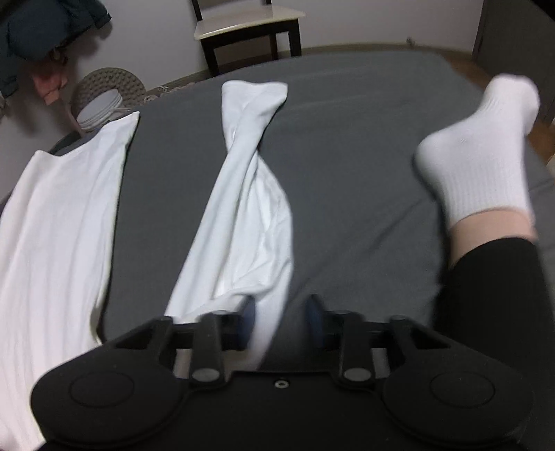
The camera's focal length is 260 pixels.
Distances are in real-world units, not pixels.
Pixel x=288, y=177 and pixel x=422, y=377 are 0.18 metres apart.
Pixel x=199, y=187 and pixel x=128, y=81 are 1.43 metres apart.
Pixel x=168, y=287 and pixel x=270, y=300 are 0.08 metres apart.
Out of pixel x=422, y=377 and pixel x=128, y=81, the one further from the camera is pixel x=128, y=81.
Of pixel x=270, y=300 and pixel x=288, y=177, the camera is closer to pixel x=270, y=300.
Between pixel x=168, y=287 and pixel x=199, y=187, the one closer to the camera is pixel x=168, y=287.
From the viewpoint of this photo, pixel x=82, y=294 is 0.18 metres away.
